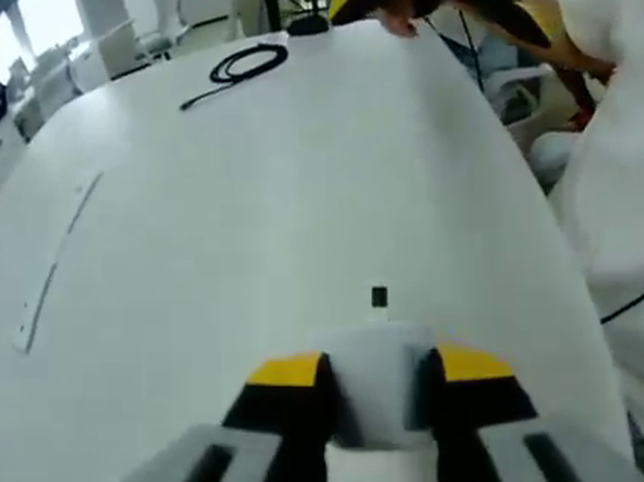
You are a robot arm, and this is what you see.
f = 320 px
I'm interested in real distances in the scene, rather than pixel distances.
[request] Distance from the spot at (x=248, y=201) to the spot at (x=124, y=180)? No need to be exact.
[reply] roughly 224 mm
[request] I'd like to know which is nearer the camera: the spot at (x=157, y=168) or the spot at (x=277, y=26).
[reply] the spot at (x=157, y=168)
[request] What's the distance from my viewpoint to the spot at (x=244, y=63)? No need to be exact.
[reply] roughly 541 mm
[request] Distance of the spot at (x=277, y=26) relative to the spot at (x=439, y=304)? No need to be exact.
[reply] roughly 922 mm
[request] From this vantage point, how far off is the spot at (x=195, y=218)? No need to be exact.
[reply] roughly 308 mm
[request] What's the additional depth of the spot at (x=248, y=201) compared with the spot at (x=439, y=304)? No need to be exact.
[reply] roughly 96 mm
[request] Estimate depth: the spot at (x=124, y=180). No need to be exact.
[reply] roughly 382 mm
